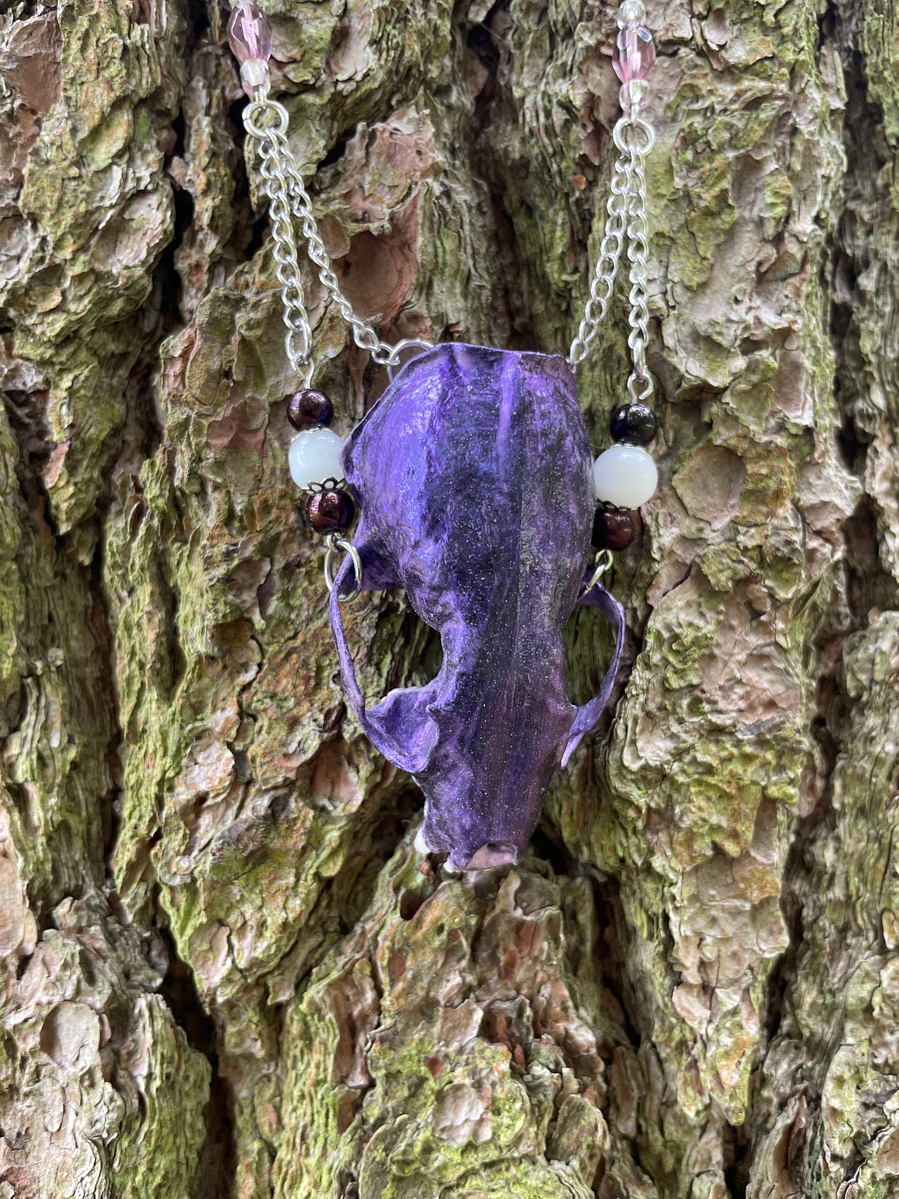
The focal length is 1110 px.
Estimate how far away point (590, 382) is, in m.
0.17
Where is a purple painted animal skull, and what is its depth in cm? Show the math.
Position in the image: (478, 582)
Opposite edges: (471, 348), (486, 866)
Span in the image = sqrt((486 - 471)^2 + (866 - 348)^2) = 518 px
True span ≈ 6.9 cm
Distance = focal length * true span / span in the image = 1110 * 6.9 / 518 = 14.8 cm
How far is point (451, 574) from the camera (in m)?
0.15
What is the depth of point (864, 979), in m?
0.16
